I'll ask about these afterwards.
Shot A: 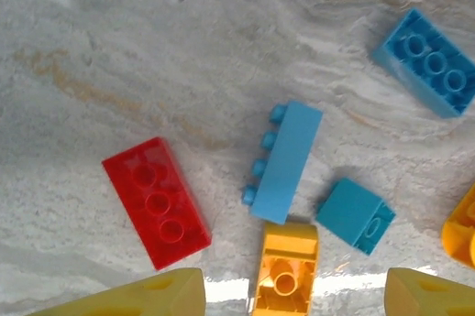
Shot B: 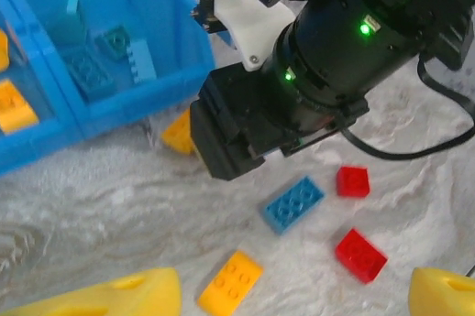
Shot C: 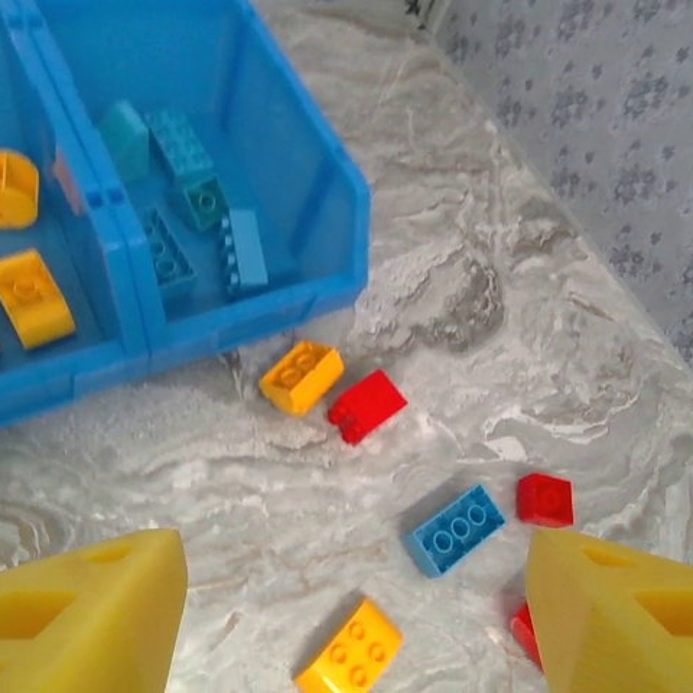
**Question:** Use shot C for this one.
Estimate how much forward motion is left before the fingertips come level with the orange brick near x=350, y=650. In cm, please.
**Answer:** About 14.2 cm

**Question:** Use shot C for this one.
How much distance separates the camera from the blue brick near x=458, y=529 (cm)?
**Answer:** About 37.2 cm

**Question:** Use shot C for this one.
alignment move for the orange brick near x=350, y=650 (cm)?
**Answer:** Left: 0.2 cm, then down: 21.7 cm

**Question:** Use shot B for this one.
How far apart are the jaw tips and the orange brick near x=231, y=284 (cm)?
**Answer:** About 24.9 cm

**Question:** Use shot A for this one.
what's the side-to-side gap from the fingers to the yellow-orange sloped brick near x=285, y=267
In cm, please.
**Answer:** Left: 0.5 cm

